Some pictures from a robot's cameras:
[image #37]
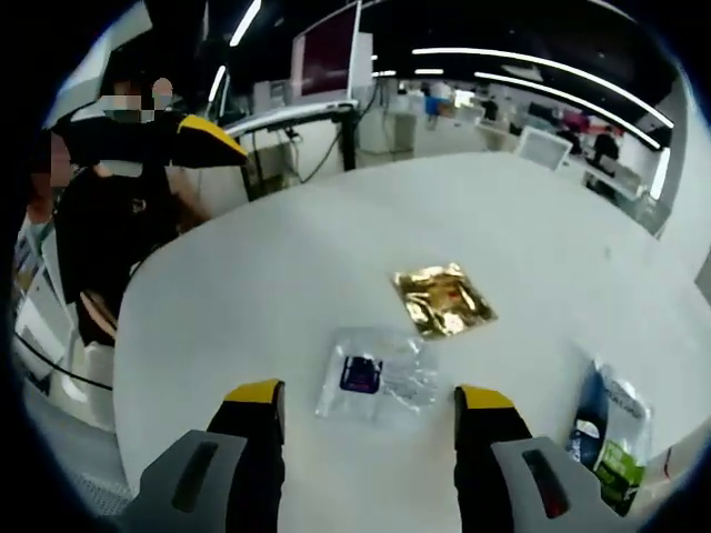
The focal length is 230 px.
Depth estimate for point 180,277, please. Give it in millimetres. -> The depth is 193 mm.
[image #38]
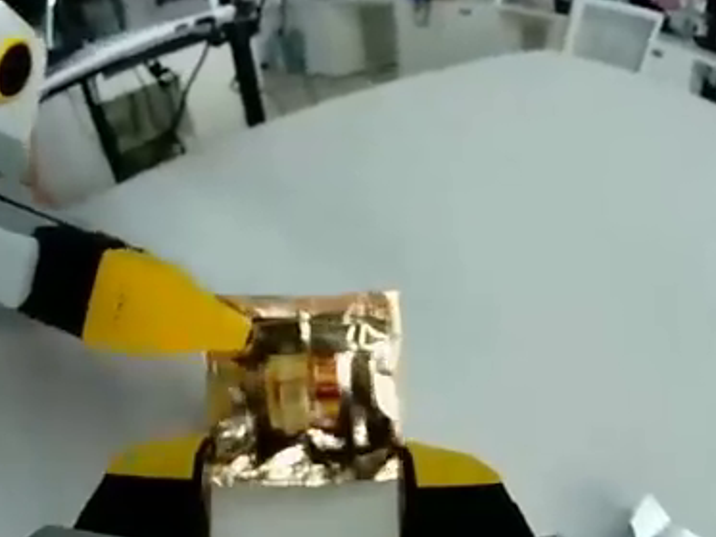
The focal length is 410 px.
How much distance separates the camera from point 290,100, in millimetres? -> Close to 2681 mm.
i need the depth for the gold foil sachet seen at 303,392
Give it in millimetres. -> The camera is 116 mm from the gold foil sachet seen at 303,392.
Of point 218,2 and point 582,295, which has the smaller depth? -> Point 582,295.
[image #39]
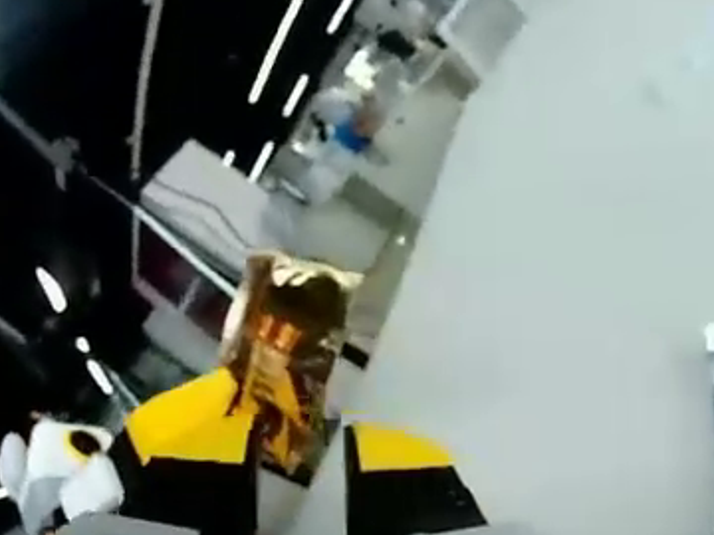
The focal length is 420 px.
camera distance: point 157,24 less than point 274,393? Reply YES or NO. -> NO
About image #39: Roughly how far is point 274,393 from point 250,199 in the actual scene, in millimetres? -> Best guess: 4048 mm.
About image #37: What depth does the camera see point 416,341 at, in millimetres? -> Roughly 144 mm from the viewpoint.
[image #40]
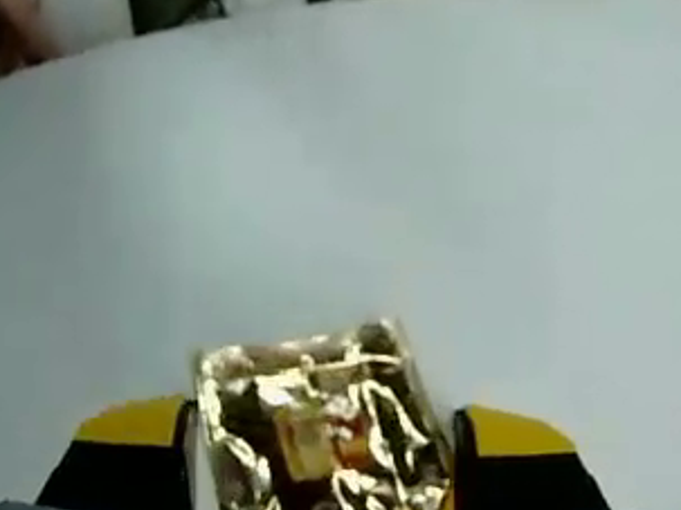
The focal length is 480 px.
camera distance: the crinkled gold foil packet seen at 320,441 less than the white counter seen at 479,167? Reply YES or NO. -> YES
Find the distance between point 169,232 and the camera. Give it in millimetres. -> Point 169,232 sits about 172 mm away.
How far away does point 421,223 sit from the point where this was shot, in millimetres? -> The depth is 181 mm.
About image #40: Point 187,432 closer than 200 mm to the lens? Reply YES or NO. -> YES
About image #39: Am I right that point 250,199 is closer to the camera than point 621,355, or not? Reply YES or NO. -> NO
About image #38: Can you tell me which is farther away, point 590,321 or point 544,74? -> Point 544,74, it's more distant.
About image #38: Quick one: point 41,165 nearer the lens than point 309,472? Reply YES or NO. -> NO
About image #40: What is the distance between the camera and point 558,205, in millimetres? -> Estimated at 192 mm.
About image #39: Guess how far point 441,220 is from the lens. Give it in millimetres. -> Looks like 646 mm.
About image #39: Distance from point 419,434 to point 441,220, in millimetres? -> It comes to 376 mm.
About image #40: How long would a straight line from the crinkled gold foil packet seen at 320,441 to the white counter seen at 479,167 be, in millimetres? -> Roughly 142 mm in a straight line.
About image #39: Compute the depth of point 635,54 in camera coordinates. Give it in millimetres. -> Its depth is about 333 mm.
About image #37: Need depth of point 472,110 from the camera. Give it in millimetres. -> It's about 2134 mm away.
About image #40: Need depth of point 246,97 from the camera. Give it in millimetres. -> Point 246,97 sits about 241 mm away.
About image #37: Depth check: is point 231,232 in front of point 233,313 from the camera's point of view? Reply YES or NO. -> NO
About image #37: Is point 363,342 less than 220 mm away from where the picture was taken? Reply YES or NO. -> YES
